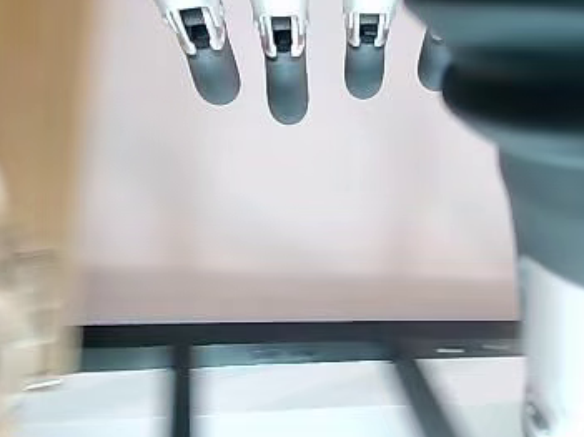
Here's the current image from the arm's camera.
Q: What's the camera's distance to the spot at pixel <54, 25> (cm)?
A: 20.9
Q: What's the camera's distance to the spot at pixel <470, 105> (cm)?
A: 6.3
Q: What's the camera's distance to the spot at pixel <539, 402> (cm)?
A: 9.4
